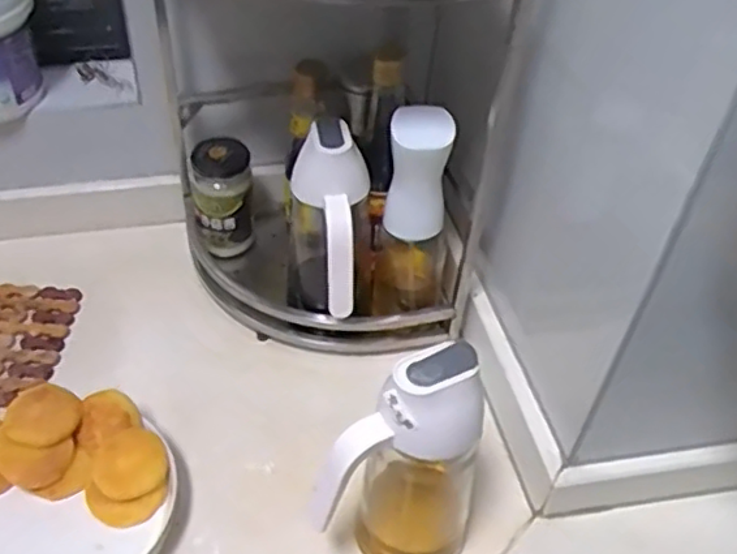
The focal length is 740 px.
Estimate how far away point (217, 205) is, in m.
0.752
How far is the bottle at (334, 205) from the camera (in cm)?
65.4
